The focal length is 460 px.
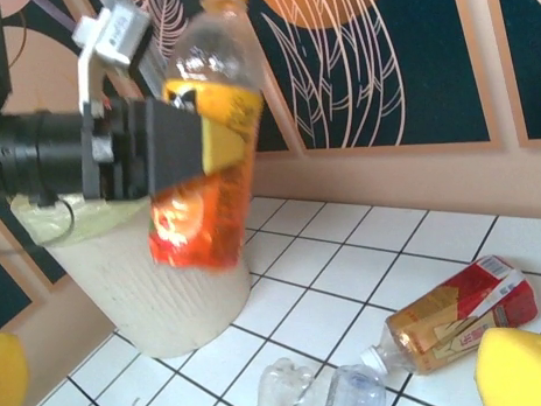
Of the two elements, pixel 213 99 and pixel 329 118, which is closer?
pixel 213 99

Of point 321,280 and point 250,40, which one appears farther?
point 321,280

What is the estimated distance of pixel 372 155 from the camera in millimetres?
733

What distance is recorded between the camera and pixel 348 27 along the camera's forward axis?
2.027 feet

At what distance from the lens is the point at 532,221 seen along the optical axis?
0.616 meters

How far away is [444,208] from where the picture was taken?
710 millimetres

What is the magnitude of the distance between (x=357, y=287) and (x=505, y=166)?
24.9 centimetres

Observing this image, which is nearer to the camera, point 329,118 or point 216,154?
point 216,154

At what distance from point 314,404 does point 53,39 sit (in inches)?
28.26

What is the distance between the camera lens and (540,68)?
0.512m

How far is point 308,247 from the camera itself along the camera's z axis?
2.531 ft

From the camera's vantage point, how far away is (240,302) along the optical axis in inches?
27.43

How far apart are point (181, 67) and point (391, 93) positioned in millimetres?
416

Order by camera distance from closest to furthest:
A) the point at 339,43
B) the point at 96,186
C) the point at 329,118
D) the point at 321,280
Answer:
1. the point at 96,186
2. the point at 339,43
3. the point at 321,280
4. the point at 329,118

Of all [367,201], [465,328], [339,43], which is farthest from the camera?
[367,201]

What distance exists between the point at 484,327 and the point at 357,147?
0.349m

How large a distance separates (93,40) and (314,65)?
46.1 centimetres

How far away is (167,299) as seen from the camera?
613 millimetres

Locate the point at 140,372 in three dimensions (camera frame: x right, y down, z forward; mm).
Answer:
(-195, 254, 686)

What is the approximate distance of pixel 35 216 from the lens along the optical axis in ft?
1.736

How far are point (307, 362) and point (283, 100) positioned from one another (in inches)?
16.50

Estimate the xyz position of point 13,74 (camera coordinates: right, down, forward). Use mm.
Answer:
(-432, -216, 735)

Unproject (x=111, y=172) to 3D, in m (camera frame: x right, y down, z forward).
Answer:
(-0.094, -0.018, 0.267)
